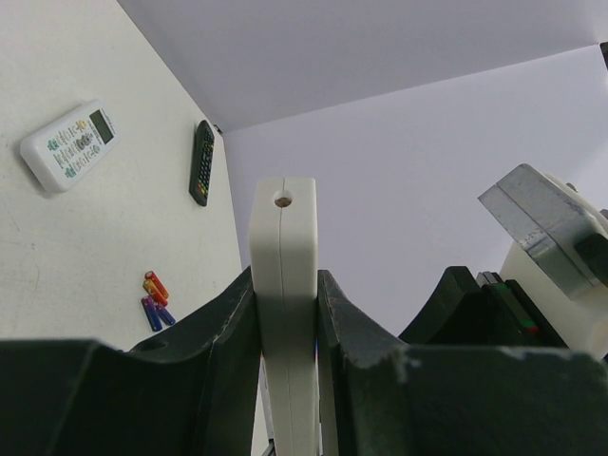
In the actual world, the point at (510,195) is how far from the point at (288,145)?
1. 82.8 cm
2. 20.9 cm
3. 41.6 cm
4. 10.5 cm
1. 82.8 cm
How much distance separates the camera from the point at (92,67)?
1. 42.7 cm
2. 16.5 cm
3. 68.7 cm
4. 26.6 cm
1. 42.7 cm
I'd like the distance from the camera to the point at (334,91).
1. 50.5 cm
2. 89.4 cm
2. 89.4 cm
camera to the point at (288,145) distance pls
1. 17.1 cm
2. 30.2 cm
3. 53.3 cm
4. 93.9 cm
4. 93.9 cm
